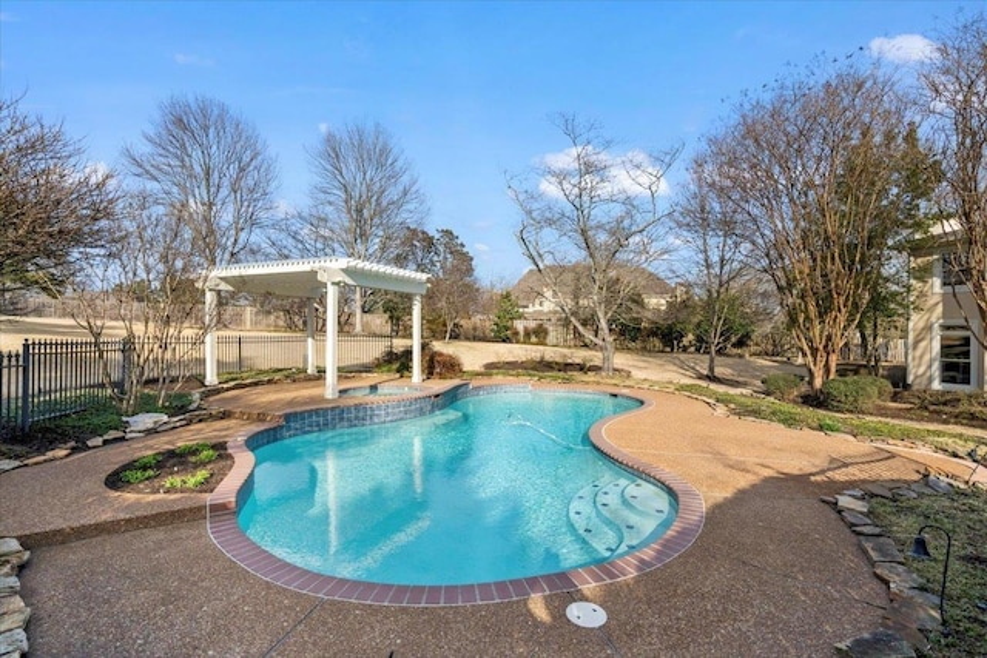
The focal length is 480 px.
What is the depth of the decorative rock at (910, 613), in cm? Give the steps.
Edge pixels: (888, 607), (941, 621)
Real span ≈ 35.8 cm
Apparent span = sqrt((941 - 888)^2 + (621 - 607)^2) = 55 px
Distance from the camera = focal length * real span / apparent span = 480 * 35.8 / 55 = 312.4 cm
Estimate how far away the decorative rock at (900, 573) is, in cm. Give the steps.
Edge pixels: (873, 567), (922, 582)
Real span ≈ 39.0 cm
Apparent span = sqrt((922 - 873)^2 + (582 - 567)^2) = 51 px
Distance from the camera = focal length * real span / apparent span = 480 * 39.0 / 51 = 367.1 cm
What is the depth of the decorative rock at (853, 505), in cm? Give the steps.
Edge pixels: (835, 501), (868, 506)
Real span ≈ 35.8 cm
Apparent span = sqrt((868 - 835)^2 + (506 - 501)^2) = 33 px
Distance from the camera = focal length * real span / apparent span = 480 * 35.8 / 33 = 520.7 cm
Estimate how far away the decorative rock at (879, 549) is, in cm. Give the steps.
Edge pixels: (859, 538), (904, 561)
Real span ≈ 43.7 cm
Apparent span = sqrt((904 - 859)^2 + (561 - 538)^2) = 51 px
Distance from the camera = focal length * real span / apparent span = 480 * 43.7 / 51 = 411.3 cm
